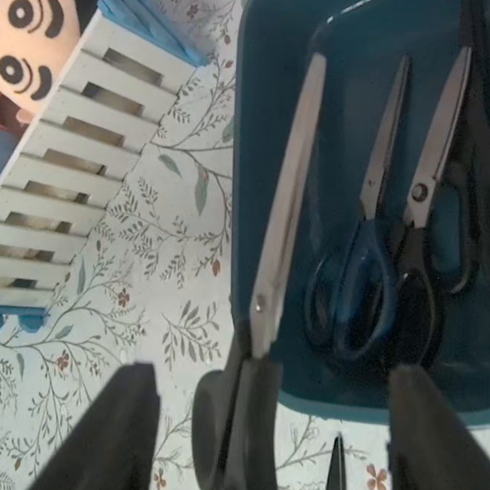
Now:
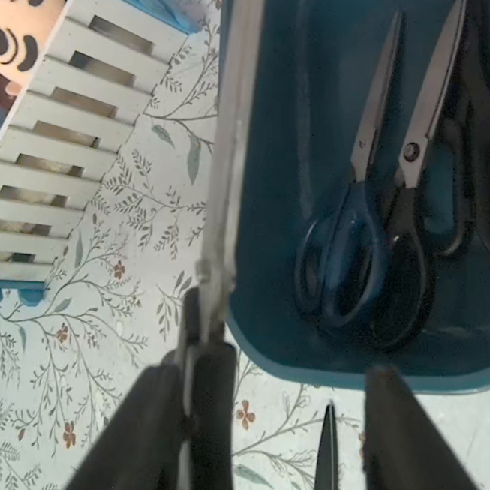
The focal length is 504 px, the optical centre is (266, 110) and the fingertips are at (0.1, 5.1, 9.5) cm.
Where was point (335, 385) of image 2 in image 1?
[343, 417]
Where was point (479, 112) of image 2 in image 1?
[484, 157]
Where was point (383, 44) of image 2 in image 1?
[390, 88]
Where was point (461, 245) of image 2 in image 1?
[467, 283]
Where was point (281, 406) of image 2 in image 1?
[289, 437]
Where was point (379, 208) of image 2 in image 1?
[389, 245]
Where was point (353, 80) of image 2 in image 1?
[360, 121]
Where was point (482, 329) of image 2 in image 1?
[486, 365]
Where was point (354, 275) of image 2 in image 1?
[365, 310]
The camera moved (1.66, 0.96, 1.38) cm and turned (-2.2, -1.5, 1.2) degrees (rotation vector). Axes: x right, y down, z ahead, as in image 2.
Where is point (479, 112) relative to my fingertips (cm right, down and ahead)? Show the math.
Same point in image 1: (484, 157)
Lens distortion: small
Without the rotation = (484, 157) rotated by (2.2, 1.5, -1.2) degrees = (500, 133)
Disparity in x = 500 - 479 = 21 px
Pixels from centre = 500 - 266 = 234 px
Depth = (focal length * move right - pixels from centre * move ahead) / disparity = (504 * 1.66 - 234 * 1.38) / 21 = (836.64 - 322.92) / 21 = 513.72 / 21 = 24.5 cm
Right of the camera = (x - centre x) * depth / focal length = (479 - 266) * 24.5 / 504 = 10.4 cm
Down from the camera = (y - centre y) * depth / focal length = (112 - 110) * 24.5 / 504 = 0.1 cm
Offset = (right, down, depth) - fingertips = (10.4, 0.1, 24.5) - (0.1, 5.1, 9.5) = (10.3, -5.0, 15.0) cm
Between the fingers? no
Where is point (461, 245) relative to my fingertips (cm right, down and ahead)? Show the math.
Same point in image 1: (467, 283)
Lens distortion: small
Without the rotation = (467, 283) rotated by (2.2, 1.5, -1.2) degrees = (483, 259)
Disparity in x = 483 - 461 = 22 px
Pixels from centre = 483 - 266 = 217 px
Depth = (focal length * move right - pixels from centre * move ahead) / disparity = (504 * 1.66 - 217 * 1.38) / 22 = (836.64 - 299.46) / 22 = 537.18 / 22 = 24.4 cm
Right of the camera ≈ 9.5 cm
Down from the camera ≈ 6.1 cm
Offset = (right, down, depth) - fingertips = (9.5, 6.1, 24.4) - (0.1, 5.1, 9.5) = (9.4, 1.0, 14.9) cm
Between the fingers? no
